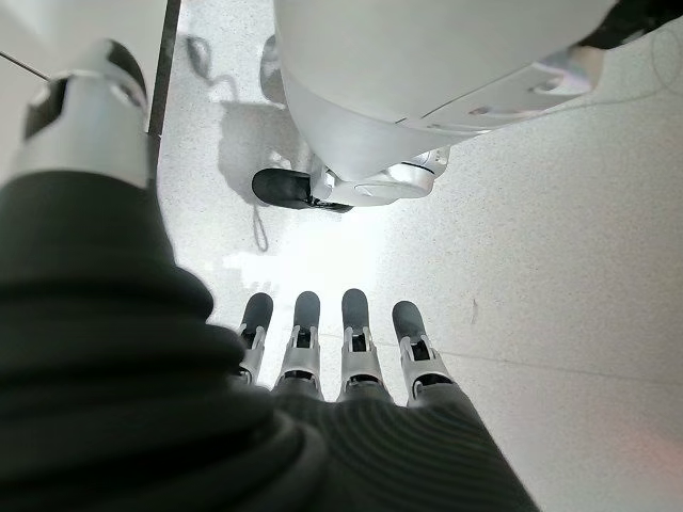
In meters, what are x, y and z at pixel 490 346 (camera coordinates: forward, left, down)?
(0.661, -0.337, 0.211)

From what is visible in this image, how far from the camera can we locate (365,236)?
0.61m

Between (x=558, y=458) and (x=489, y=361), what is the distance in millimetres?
267

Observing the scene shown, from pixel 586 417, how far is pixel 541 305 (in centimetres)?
26.3

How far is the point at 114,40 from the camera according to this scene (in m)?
0.37

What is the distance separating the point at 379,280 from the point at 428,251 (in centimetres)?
10.7

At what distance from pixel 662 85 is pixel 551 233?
0.34m

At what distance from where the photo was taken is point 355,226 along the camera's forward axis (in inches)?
23.98

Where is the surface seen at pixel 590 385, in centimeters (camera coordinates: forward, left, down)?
(69.0, -55.1, 29.8)

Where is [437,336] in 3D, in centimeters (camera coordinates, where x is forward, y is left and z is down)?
(64.8, -23.0, 19.1)

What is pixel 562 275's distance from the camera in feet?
2.16

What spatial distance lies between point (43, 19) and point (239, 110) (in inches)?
12.18

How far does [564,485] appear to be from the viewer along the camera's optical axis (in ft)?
2.34

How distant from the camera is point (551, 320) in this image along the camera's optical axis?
66.6 cm

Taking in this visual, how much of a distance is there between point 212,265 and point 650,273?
33.32 inches

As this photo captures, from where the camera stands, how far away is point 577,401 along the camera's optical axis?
2.269ft

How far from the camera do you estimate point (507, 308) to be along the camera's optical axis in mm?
655

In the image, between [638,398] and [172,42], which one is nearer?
[172,42]

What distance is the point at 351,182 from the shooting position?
1.048 ft
